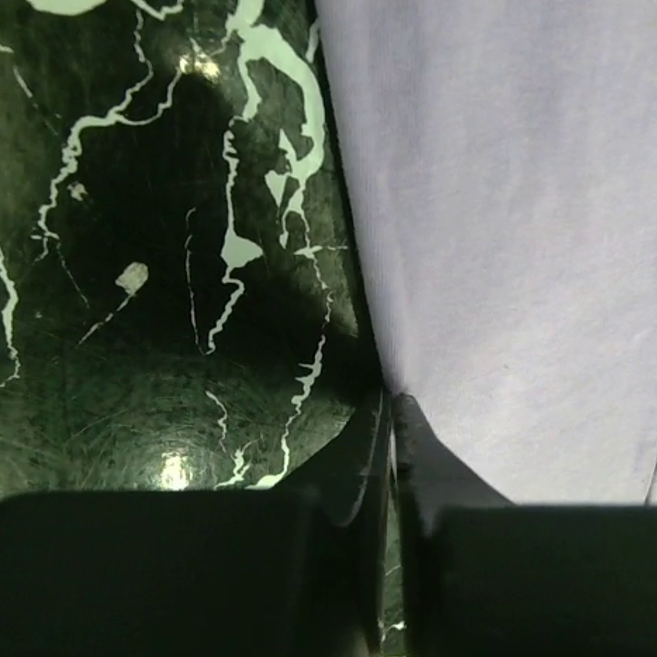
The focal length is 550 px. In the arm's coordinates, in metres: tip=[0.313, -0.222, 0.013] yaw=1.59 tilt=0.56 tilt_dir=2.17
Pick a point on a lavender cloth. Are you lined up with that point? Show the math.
Lavender cloth: pixel (600, 182)
Spot straight below the gripper: (387, 401)
Gap right in the picture ~ 0.063 m
Gap up in the picture ~ 0.053 m
Picture right, in the arm's axes = (cos(yaw), sin(yaw)) = (cos(1.59), sin(1.59)) = (-0.019, 1.000)
Picture up, in the arm's axes = (-sin(yaw), cos(yaw)) = (-1.000, -0.019)
Move = gap right * picture right + gap up * picture up = 0.063 * (-0.019, 1.000) + 0.053 * (-1.000, -0.019) = (-0.054, 0.062) m
New position = tip + move = (0.313, -0.222) + (-0.054, 0.062) = (0.259, -0.160) m
Length of the move = sqrt((-0.054)**2 + 0.062**2) = 0.082 m
Lined up (within 0.02 m)? 0.082 >= 0.02, so no
